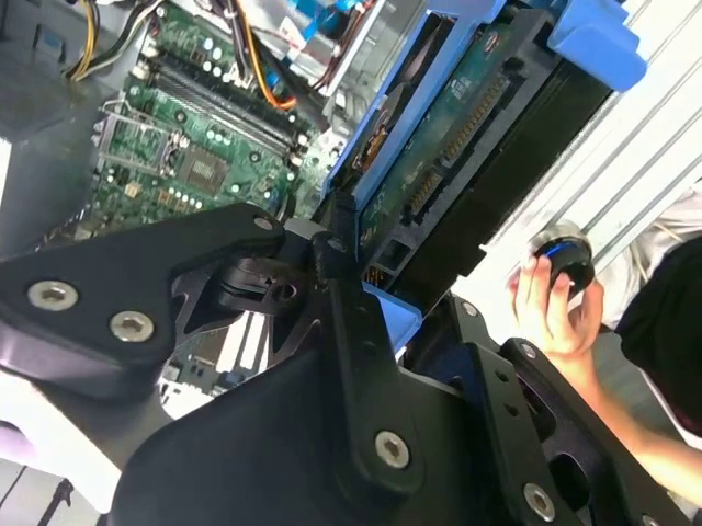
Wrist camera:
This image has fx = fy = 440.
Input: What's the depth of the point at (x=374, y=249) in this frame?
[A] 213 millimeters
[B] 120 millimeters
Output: [B]
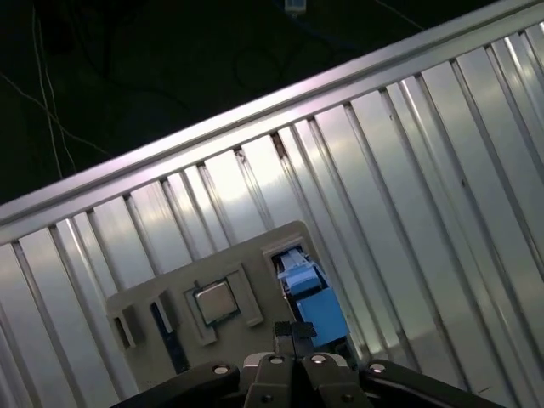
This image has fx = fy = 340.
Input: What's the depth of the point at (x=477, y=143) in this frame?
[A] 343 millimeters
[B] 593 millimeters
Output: [A]
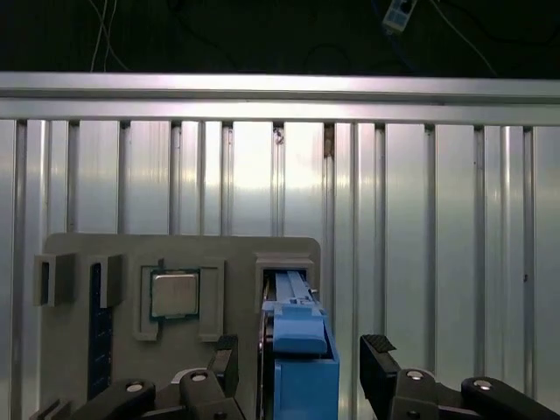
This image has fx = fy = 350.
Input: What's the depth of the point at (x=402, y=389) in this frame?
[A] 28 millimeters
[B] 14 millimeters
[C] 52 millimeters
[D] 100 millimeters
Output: [D]
